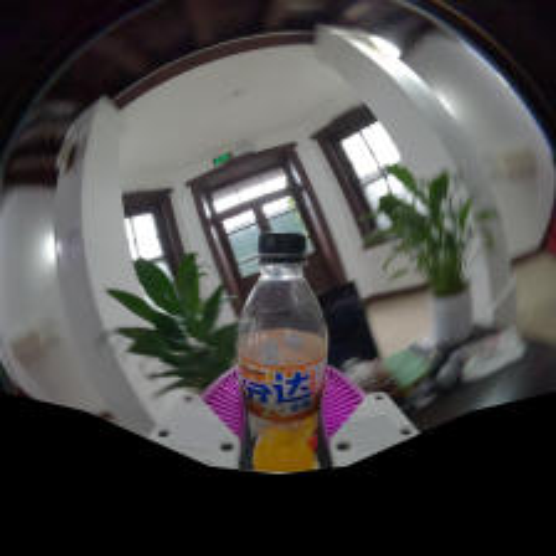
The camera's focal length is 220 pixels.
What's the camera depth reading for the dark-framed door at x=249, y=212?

About 12.6 feet

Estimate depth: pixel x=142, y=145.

About 6.8 feet

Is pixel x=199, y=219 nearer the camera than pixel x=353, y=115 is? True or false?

False

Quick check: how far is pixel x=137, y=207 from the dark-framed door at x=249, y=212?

About 7.0 feet

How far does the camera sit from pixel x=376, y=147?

About 9.1 feet

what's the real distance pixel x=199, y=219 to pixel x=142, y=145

About 5.6 feet

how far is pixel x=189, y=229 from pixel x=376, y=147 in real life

About 11.4 feet

